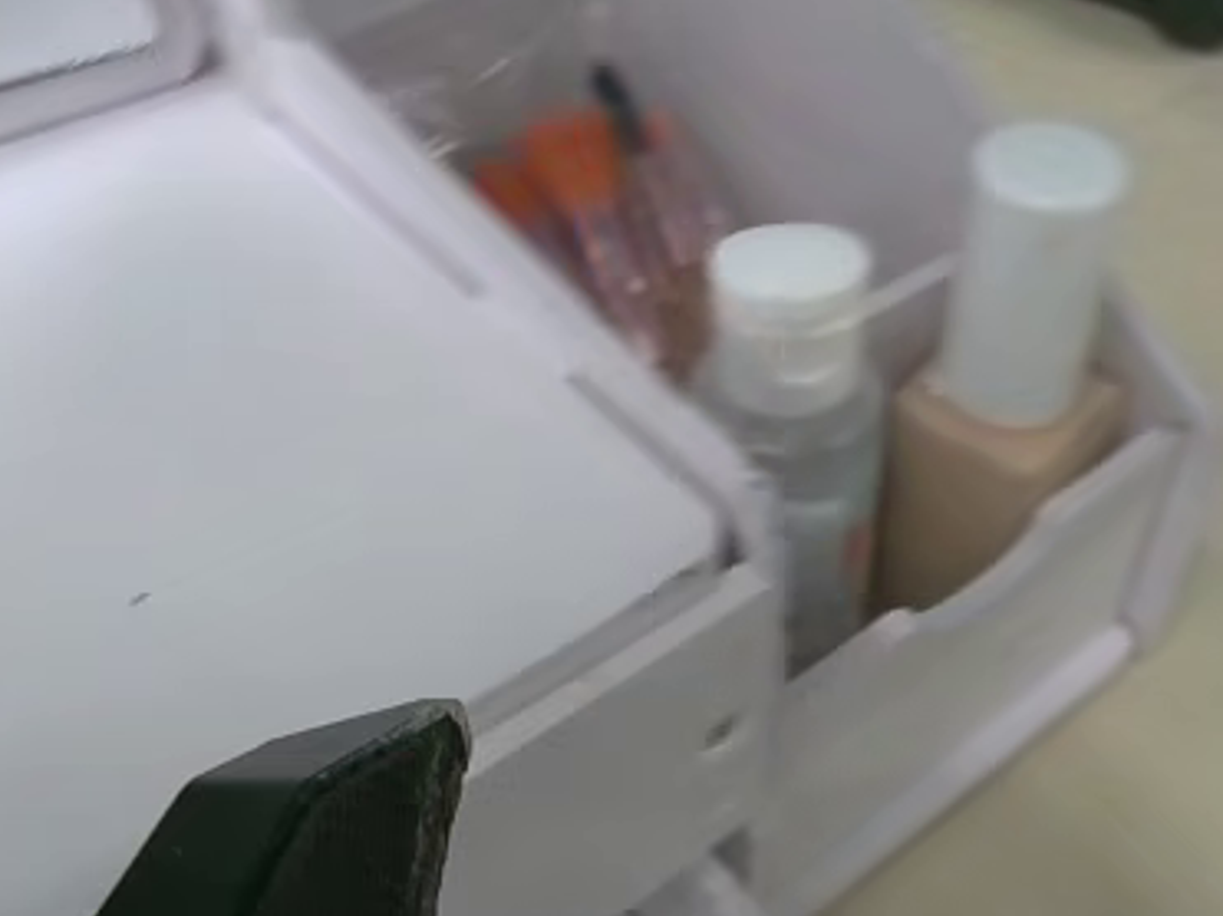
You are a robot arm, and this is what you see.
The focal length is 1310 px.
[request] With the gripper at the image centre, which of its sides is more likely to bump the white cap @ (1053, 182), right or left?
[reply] Right
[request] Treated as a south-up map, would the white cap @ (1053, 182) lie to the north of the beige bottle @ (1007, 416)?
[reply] No
